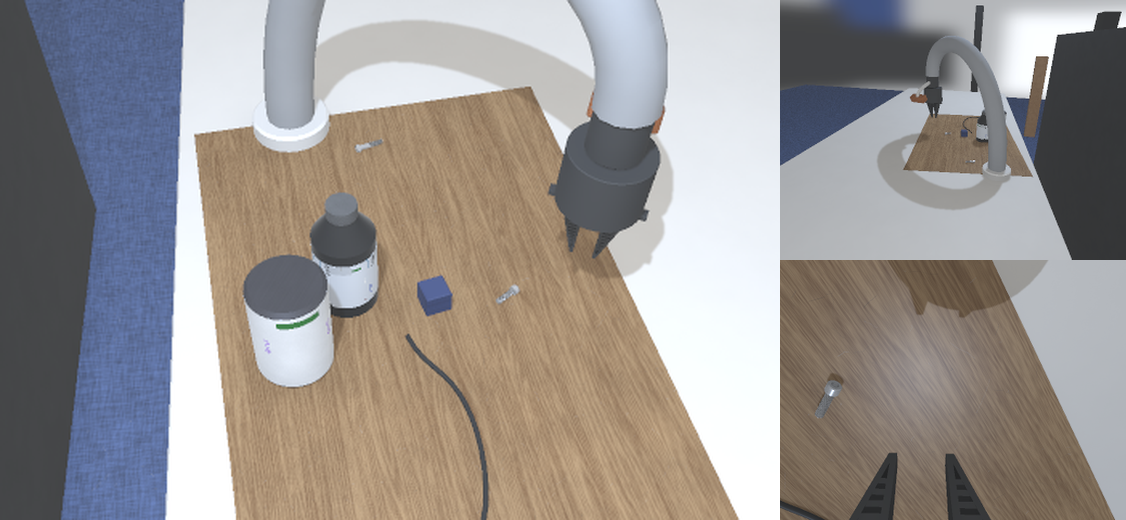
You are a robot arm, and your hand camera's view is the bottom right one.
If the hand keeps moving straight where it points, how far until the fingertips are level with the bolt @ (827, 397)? Ignoring sideways offset, the bolt @ (827, 397) is ahead of the fingertips along the approach axis by 0.066 m.
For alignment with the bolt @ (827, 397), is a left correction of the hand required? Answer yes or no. yes
